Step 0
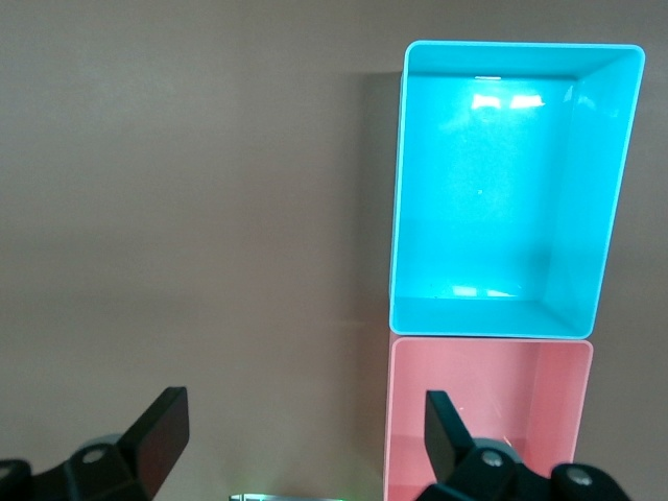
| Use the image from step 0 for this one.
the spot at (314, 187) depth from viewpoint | 54.1 centimetres |
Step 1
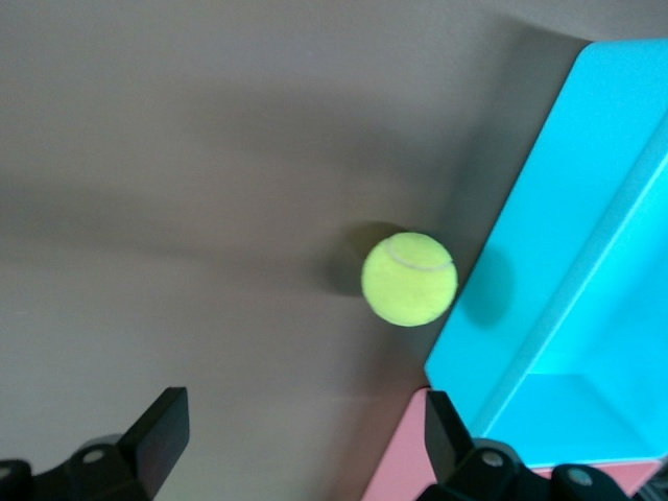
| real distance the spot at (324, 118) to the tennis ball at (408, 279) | 12.1 centimetres |
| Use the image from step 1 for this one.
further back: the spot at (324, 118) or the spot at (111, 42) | the spot at (324, 118) |
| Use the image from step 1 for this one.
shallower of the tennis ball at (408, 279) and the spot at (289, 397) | the tennis ball at (408, 279) |
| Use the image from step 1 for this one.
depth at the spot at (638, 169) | 22.4 centimetres |
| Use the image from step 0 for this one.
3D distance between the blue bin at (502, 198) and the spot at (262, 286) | 35.0 centimetres |
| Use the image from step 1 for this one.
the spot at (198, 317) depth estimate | 31.1 centimetres |
